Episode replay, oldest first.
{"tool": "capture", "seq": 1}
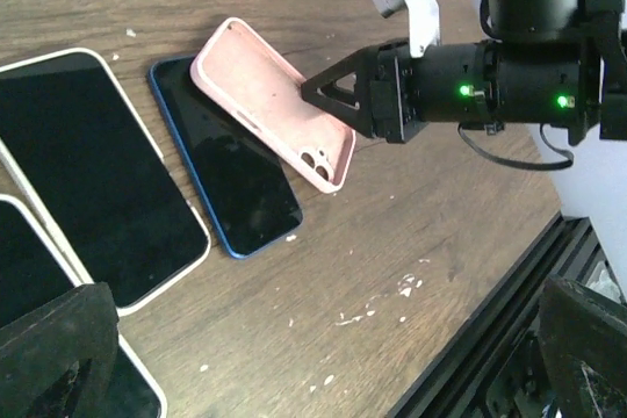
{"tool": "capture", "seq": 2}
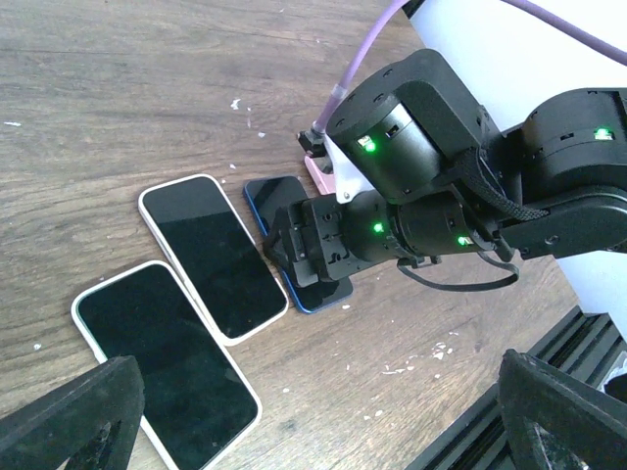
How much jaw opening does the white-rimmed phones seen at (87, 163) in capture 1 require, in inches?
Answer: approximately 3.0 inches
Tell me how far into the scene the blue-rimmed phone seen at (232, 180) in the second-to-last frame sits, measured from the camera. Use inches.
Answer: approximately 12.6 inches
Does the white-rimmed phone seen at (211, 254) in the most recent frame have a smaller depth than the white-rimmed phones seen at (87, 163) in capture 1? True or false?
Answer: false
